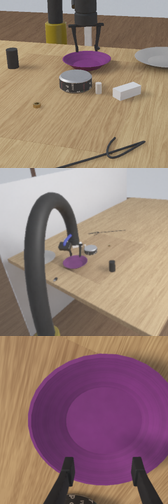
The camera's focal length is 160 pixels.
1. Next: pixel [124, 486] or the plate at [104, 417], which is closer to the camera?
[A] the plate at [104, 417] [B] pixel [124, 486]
[A] the plate at [104, 417]
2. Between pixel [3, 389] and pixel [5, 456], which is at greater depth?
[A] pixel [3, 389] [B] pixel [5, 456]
[B] pixel [5, 456]
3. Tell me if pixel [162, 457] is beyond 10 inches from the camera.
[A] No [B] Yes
[A] No
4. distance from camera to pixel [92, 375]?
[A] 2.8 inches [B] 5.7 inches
[B] 5.7 inches
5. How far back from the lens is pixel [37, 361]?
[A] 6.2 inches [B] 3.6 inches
[A] 6.2 inches
